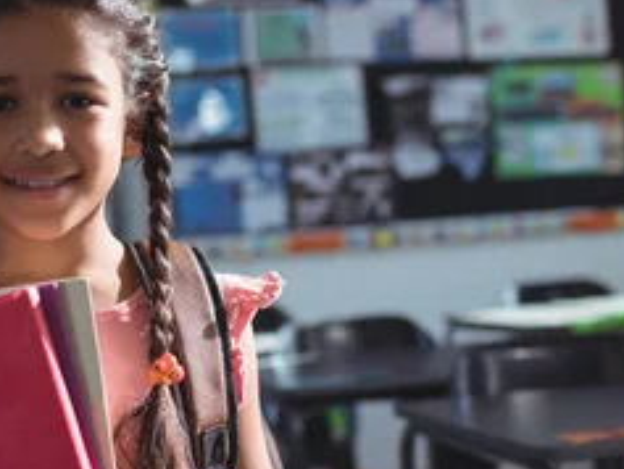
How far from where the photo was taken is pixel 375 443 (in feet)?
17.6

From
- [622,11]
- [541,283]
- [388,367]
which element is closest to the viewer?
[388,367]

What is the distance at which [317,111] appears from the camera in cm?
539

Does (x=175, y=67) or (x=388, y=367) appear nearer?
(x=388, y=367)

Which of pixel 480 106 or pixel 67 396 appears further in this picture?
pixel 480 106

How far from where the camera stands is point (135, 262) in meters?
1.12

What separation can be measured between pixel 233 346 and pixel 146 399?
9 cm

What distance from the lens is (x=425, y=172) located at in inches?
216

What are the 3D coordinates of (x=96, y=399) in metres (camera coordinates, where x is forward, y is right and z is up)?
(0.82, -0.12, -0.09)

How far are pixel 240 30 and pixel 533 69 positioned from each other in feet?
3.75

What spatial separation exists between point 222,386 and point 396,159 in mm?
4421

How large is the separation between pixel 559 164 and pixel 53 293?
4.96 metres

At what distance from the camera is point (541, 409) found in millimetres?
2304

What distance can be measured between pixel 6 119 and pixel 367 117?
4458 millimetres

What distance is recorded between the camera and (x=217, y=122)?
5.28 m

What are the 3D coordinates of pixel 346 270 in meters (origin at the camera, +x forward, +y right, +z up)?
(5.39, 0.12, -0.13)

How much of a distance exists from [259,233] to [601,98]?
1.46m

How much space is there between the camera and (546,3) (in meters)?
5.62

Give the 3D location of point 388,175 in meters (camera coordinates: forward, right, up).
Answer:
(5.44, 0.28, 0.22)

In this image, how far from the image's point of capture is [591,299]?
483 centimetres

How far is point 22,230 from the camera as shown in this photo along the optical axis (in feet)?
3.37

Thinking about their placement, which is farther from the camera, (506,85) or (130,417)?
(506,85)

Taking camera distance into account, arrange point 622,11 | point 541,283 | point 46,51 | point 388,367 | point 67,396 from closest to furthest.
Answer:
1. point 67,396
2. point 46,51
3. point 388,367
4. point 541,283
5. point 622,11
